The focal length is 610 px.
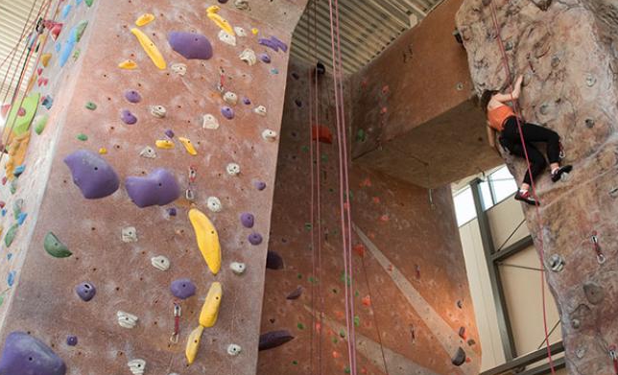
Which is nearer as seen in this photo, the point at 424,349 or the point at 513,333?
the point at 424,349

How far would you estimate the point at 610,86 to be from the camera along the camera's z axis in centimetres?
318

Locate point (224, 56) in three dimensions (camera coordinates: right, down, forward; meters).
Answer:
(-0.41, -0.64, 3.13)

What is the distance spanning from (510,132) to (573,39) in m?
0.63

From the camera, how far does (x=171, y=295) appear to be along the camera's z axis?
7.60 ft

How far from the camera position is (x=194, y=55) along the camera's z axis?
2.99 meters

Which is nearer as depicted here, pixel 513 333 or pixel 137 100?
pixel 137 100

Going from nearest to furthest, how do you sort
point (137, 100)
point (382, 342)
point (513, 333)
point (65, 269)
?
point (65, 269) < point (137, 100) < point (382, 342) < point (513, 333)

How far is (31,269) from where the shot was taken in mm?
2095

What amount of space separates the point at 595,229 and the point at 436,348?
6.60ft

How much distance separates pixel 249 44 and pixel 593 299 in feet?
7.03

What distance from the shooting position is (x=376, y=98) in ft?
17.1

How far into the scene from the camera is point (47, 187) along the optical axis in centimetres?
228

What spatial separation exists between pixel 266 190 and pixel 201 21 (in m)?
0.94

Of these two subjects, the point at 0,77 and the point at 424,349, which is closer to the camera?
the point at 424,349

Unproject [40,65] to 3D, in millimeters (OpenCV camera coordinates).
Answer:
(-1469, -654, 3536)

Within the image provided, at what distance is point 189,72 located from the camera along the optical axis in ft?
9.66

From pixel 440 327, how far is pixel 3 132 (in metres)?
3.32

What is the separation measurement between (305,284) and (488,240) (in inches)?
224

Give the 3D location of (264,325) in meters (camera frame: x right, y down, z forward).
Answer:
(-0.28, 0.88, 3.79)

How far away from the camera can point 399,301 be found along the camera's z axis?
4602 millimetres

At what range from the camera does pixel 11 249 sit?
2296 mm

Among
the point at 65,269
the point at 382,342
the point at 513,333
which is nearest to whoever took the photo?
the point at 65,269
